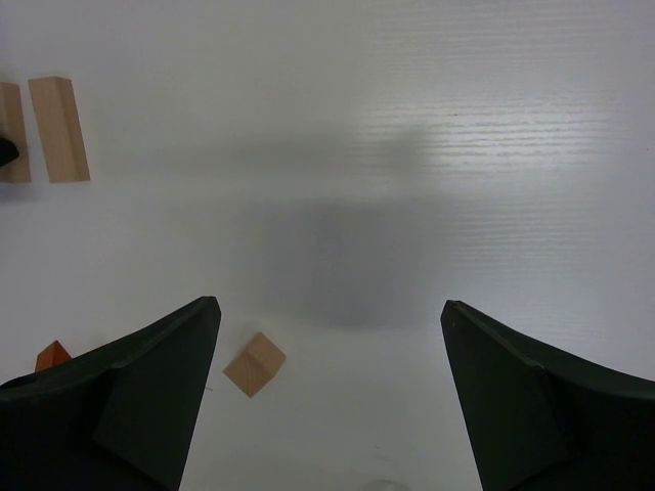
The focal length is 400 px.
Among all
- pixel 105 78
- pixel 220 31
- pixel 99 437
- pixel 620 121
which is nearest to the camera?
pixel 99 437

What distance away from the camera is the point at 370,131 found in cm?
26.9

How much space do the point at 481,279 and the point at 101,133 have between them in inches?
11.79

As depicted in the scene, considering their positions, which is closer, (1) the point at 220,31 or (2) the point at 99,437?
(2) the point at 99,437

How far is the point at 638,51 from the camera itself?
23.3 centimetres

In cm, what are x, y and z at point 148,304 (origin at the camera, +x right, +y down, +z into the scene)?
(-15.3, 4.4, 32.9)

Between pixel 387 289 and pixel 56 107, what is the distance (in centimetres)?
27.5

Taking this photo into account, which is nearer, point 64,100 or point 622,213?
point 622,213

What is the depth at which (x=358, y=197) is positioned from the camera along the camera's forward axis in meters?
0.280

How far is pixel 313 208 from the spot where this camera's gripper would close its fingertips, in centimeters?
14.8

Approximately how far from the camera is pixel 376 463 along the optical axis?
327mm

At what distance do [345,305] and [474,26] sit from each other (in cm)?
20.2

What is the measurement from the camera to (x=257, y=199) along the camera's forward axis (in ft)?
0.961

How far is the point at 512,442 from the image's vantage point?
9.1 centimetres

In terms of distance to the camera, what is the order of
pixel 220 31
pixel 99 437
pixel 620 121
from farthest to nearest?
pixel 220 31 → pixel 620 121 → pixel 99 437

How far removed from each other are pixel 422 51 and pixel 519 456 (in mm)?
238

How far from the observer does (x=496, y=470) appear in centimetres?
9.9

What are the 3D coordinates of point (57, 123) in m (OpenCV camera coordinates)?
(-0.204, -0.094, 0.293)

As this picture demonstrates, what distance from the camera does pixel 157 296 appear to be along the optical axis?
325 mm

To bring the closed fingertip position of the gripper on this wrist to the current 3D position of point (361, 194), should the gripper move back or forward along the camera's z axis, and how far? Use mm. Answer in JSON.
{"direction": "forward", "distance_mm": 130}

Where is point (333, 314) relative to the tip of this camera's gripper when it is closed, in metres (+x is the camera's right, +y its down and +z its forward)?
(0.001, 0.027, 0.154)

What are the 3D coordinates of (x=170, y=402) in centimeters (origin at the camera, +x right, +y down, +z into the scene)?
(-4.3, 4.0, 10.5)

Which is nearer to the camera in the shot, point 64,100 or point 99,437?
point 99,437

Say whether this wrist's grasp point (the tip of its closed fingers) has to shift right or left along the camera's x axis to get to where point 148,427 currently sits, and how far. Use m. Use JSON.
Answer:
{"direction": "left", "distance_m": 0.041}

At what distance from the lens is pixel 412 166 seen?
26.9 centimetres

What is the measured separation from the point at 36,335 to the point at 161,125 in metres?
0.228

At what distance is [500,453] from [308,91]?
0.240m
